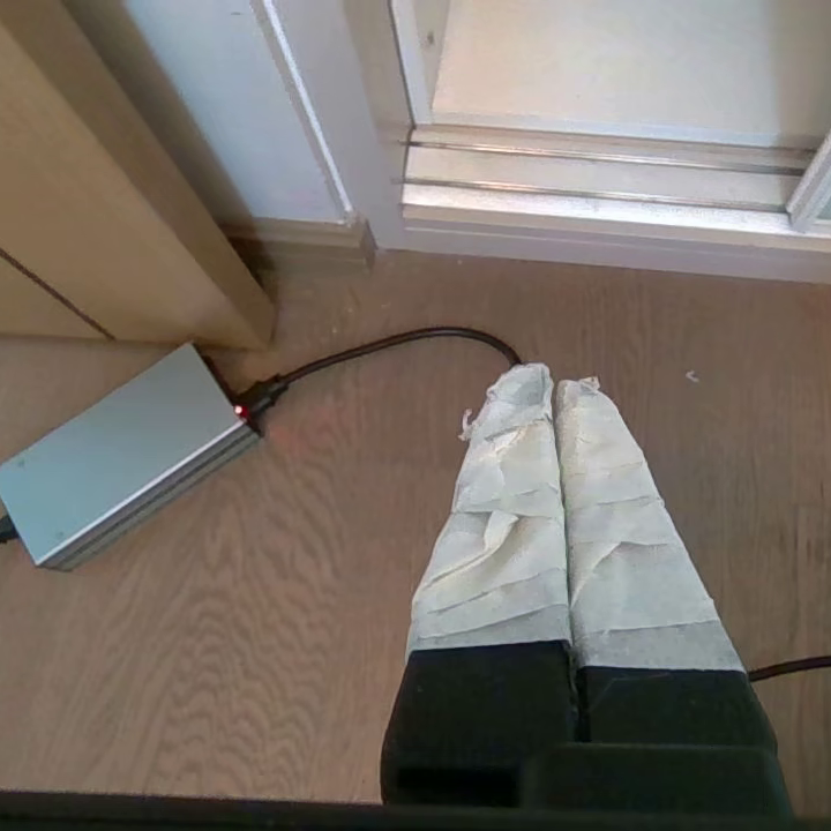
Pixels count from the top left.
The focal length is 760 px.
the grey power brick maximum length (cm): 21.1
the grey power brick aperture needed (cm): 10.9
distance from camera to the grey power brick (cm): 66.6
